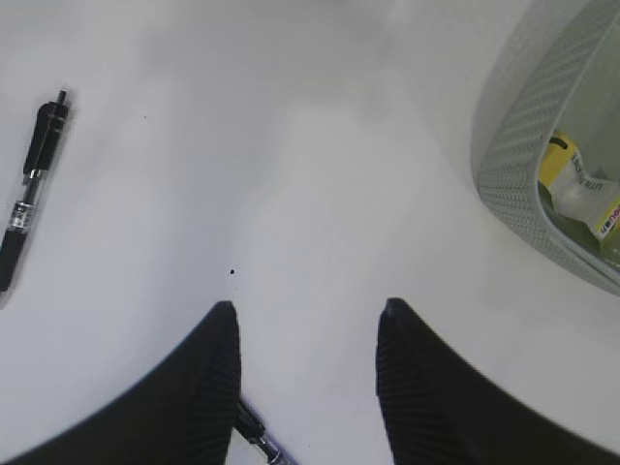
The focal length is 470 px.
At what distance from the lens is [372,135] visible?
34.1 centimetres

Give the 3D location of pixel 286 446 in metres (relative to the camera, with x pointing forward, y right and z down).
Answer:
(0.338, -0.018, 0.164)

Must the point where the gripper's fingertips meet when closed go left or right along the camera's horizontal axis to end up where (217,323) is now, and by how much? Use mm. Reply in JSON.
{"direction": "left", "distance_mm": 19}

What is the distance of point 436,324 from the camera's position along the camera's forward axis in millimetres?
353

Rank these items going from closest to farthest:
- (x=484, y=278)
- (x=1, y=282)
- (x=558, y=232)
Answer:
(x=558, y=232)
(x=1, y=282)
(x=484, y=278)

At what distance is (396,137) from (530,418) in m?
0.288

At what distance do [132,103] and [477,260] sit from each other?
0.268 m

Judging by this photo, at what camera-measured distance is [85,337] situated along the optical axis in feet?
1.037

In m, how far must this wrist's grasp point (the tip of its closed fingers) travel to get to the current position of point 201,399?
0.044

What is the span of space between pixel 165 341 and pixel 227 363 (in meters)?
0.244

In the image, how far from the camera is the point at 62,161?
0.310 meters

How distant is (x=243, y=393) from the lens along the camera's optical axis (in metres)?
0.333

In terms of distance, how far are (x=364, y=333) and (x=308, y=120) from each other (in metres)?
0.158

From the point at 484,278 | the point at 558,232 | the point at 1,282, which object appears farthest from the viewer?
the point at 484,278

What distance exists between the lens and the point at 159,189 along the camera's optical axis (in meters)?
0.320

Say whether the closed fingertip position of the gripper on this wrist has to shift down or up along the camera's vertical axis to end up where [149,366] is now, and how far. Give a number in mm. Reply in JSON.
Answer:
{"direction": "down", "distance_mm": 78}

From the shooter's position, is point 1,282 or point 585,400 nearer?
point 1,282

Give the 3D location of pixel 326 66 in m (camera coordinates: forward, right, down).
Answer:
(0.334, 0.011, -0.104)

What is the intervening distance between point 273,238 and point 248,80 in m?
0.110

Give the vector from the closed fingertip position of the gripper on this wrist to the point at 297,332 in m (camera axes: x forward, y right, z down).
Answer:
(0.216, -0.009, 0.059)

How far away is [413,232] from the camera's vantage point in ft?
1.141

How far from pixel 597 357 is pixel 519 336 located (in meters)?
0.068

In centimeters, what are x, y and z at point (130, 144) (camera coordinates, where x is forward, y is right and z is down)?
(31.6, -12.0, -4.6)

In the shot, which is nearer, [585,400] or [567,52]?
[567,52]

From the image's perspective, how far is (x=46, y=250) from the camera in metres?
0.311

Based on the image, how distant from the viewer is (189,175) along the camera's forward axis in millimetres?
322

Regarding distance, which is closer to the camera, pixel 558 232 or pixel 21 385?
pixel 558 232
